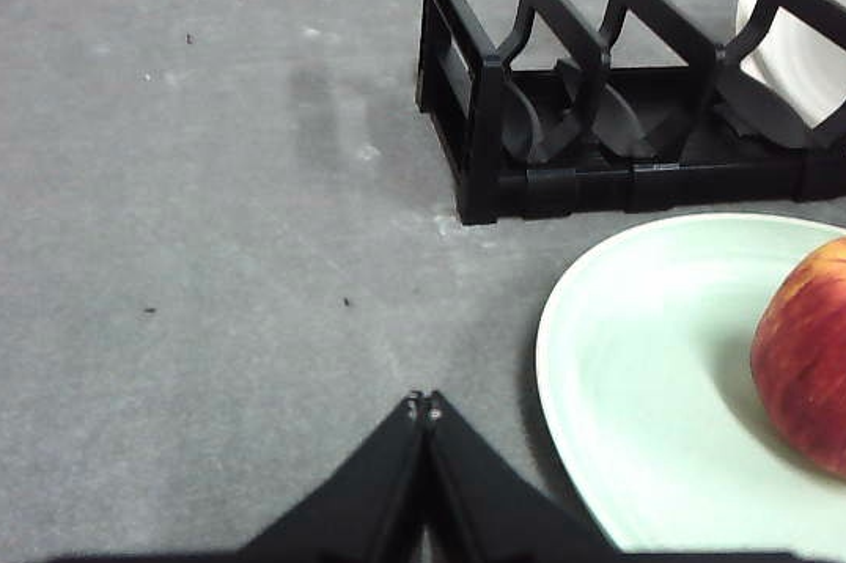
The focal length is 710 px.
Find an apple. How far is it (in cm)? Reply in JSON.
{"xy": [832, 348], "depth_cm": 19.8}
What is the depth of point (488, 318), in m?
0.278
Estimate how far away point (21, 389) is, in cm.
23.6
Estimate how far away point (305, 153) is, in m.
0.356
